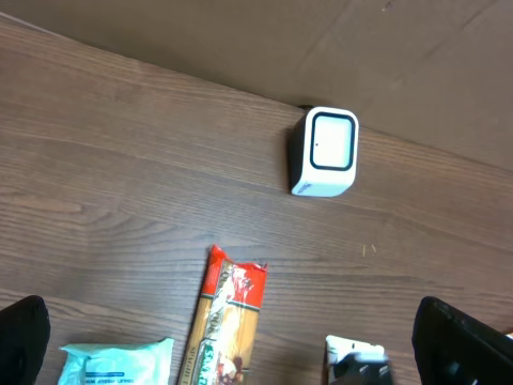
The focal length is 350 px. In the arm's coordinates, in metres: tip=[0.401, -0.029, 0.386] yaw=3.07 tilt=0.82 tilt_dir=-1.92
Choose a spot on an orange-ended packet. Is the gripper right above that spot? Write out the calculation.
Orange-ended packet: at (216, 364)
Going straight down, the gripper lands at: (141, 310)
Gap right in the picture ~ 0.094 m
Gap up in the picture ~ -0.062 m
Picture right, in the arm's axes = (cos(yaw), sin(yaw)) = (cos(3.07), sin(3.07)) = (-0.997, 0.072)
Picture up, in the arm's axes = (-sin(yaw), cos(yaw)) = (-0.072, -0.997)
Move = gap right * picture right + gap up * picture up = 0.094 * (-0.997, 0.072) + (-0.062) * (-0.072, -0.997) = (-0.089, 0.069) m
New position = tip + move = (0.401, -0.029) + (-0.089, 0.069) = (0.312, 0.040) m
Distance to move = sqrt((-0.089)**2 + 0.069**2) = 0.113 m
Lined up (within 0.02 m)? 0.113 >= 0.02, so no
